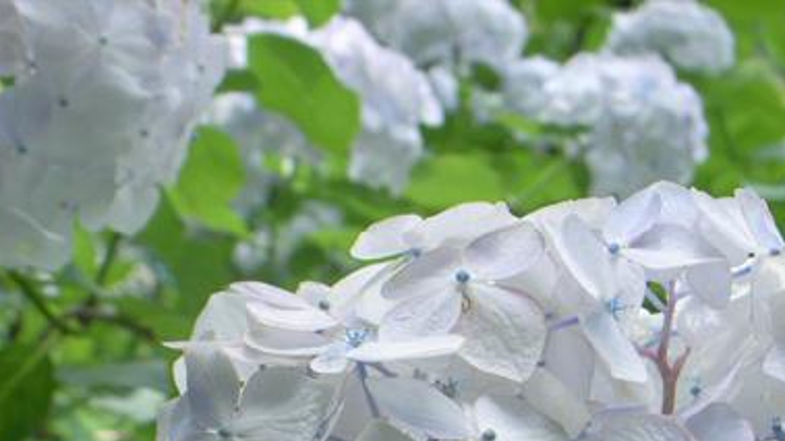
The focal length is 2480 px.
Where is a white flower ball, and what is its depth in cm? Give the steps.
Position in the image: (357, 73)
Edge pixels: (214, 104), (442, 108)
Span in pixels = √((442 - 214)² + (108 - 104)²) = 228 px
Real span ≈ 14.0 cm
Distance from the camera = focal length · real span / span in pixels = 2480 · 14.0 / 228 = 152.3 cm
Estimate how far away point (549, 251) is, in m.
0.788
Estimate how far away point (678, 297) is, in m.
0.815
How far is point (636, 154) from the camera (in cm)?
151.3
